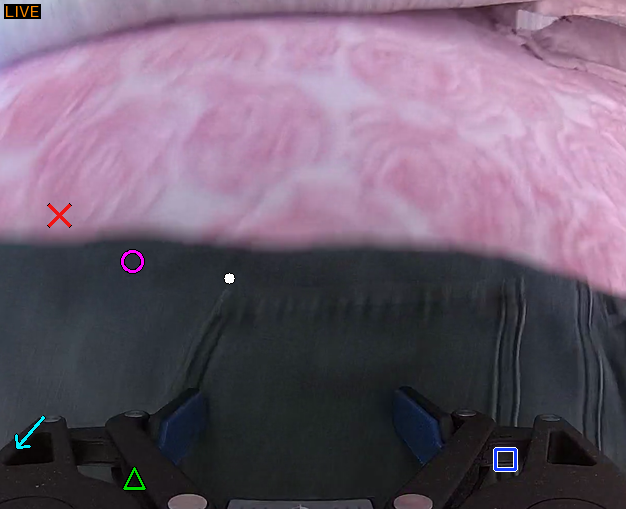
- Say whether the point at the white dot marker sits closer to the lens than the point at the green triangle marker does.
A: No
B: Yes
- A
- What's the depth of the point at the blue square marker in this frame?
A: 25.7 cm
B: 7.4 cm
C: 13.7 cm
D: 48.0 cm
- B
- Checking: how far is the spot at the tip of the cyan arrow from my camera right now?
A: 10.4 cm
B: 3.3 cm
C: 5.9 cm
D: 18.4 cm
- C
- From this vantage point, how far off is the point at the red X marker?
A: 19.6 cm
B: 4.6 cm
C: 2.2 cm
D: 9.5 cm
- A
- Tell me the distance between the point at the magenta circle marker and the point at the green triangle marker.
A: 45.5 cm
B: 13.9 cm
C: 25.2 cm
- B
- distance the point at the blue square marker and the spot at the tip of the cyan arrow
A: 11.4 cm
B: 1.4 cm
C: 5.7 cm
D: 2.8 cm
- A
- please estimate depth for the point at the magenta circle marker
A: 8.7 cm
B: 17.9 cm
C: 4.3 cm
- B
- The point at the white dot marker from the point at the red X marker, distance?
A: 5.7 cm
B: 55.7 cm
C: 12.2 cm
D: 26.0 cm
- C
